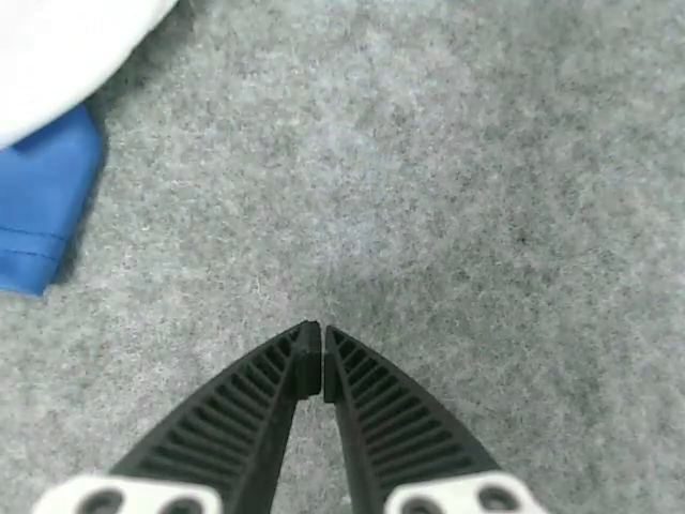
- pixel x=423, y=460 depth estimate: 8.2 cm
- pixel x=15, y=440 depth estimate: 17.4 cm
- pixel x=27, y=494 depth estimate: 17.4 cm
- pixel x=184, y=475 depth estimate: 7.7 cm
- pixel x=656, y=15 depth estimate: 18.1 cm
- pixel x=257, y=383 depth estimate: 10.9 cm
